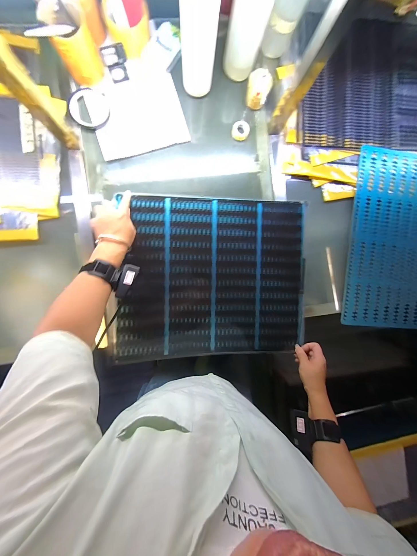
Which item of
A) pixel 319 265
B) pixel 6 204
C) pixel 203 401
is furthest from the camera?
pixel 319 265

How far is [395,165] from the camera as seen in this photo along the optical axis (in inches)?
21.33

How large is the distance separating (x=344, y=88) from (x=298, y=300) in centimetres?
57.5

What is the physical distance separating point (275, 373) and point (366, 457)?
49.0 centimetres

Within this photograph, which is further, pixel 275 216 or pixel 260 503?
pixel 275 216

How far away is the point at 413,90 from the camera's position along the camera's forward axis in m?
0.527

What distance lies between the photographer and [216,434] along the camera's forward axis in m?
0.243

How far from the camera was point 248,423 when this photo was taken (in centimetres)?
27.2

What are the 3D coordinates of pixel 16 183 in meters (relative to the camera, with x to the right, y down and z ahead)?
(-0.435, -0.215, 0.447)

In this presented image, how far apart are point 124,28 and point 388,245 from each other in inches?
33.60

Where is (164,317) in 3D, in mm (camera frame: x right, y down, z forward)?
(-113, 99, 502)

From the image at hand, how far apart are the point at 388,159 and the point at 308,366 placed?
59.6 centimetres

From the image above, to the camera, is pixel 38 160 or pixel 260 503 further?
pixel 38 160

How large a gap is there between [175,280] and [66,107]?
48.1cm

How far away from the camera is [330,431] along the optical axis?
0.401 metres

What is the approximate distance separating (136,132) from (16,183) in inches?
11.73

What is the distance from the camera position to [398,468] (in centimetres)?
77.9

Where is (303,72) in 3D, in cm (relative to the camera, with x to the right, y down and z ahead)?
(17.5, -37.9, 36.4)

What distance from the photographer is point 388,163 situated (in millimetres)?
540

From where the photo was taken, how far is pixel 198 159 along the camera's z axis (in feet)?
1.701

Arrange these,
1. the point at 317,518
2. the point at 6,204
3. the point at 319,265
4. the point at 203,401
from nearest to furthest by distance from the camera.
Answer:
the point at 317,518
the point at 203,401
the point at 6,204
the point at 319,265

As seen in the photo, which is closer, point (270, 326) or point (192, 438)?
point (192, 438)

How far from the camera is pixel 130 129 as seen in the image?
490mm
